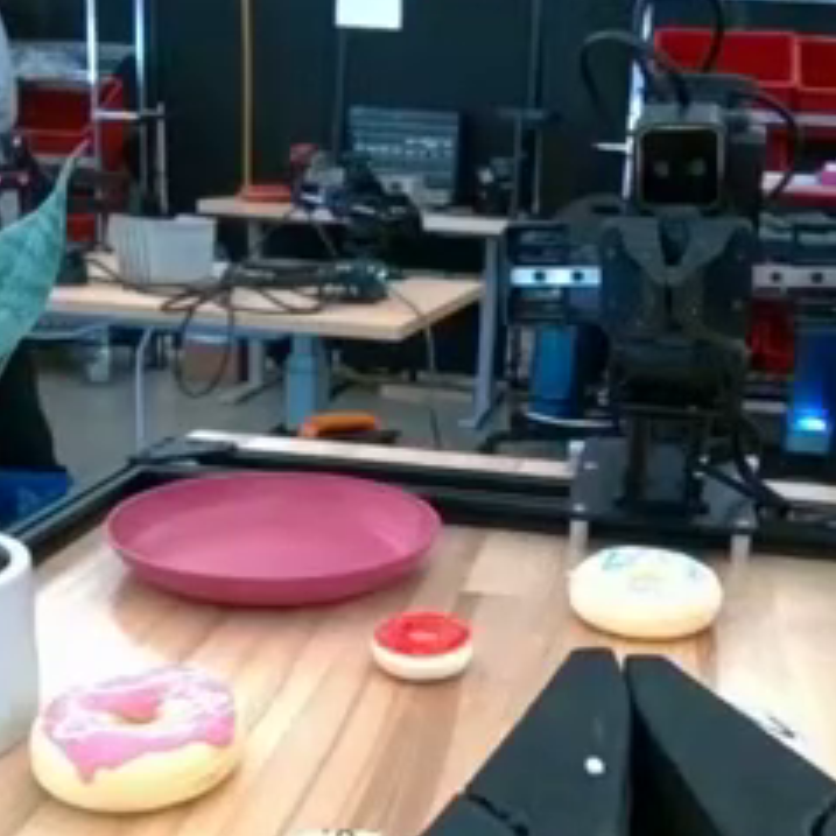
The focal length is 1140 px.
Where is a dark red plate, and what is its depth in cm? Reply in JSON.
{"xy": [253, 540], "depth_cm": 69.6}
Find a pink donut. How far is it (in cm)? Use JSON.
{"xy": [138, 736], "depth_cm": 43.5}
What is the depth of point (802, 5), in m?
3.736
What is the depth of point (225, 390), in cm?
352.4
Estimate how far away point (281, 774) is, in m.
0.469
